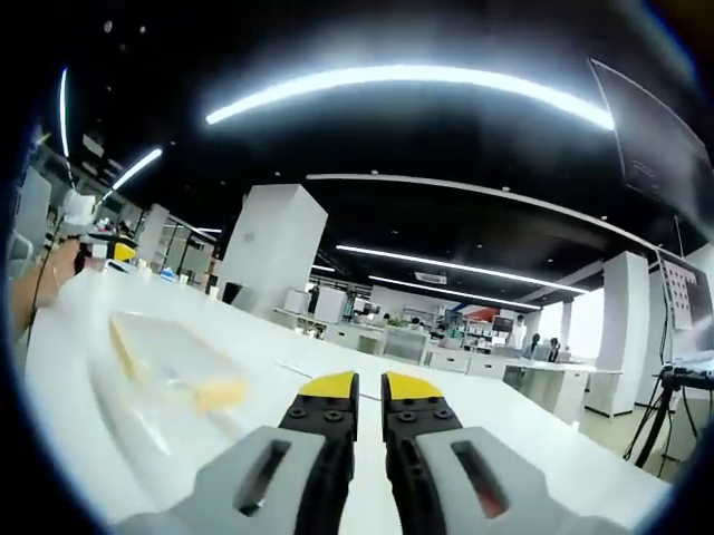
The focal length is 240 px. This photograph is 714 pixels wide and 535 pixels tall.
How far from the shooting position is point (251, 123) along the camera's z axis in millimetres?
2252

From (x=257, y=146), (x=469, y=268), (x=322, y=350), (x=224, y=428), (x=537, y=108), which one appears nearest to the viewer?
(x=224, y=428)

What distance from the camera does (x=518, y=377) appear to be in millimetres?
2600

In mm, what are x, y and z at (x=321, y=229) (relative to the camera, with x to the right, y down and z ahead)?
(-851, -747, 4062)

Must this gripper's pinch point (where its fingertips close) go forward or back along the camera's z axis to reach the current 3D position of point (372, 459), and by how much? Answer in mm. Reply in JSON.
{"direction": "forward", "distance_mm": 87}

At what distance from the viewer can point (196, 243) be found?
4.638 metres

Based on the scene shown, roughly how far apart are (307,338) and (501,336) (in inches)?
188.82

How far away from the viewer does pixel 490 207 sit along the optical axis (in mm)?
2877

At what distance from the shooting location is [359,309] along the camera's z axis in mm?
5241

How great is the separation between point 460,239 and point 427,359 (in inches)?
94.46

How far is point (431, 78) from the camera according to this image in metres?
1.242

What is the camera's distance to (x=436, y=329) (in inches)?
188.54

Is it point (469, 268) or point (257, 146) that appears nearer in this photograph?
point (257, 146)

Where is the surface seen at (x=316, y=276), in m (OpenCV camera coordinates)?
(-1.255, 0.132, 5.414)

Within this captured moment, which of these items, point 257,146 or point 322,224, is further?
point 322,224

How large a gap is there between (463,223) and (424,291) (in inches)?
82.57

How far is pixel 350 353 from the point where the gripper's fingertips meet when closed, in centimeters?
92.0

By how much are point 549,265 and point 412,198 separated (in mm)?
3124

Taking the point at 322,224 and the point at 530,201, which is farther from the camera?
the point at 322,224

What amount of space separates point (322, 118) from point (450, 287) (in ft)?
13.690

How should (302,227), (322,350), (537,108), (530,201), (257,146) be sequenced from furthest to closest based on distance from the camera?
(302,227), (257,146), (530,201), (537,108), (322,350)

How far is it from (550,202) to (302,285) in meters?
3.908

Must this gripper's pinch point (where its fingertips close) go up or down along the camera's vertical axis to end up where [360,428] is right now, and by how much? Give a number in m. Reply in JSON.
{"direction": "down", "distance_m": 0.183}

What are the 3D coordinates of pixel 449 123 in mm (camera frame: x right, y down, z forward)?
(764, -1437, 1866)

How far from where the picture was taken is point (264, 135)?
97.13 inches

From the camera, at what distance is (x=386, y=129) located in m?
2.165

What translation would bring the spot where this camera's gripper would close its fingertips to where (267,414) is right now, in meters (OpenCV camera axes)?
(-0.154, 0.143, 0.133)
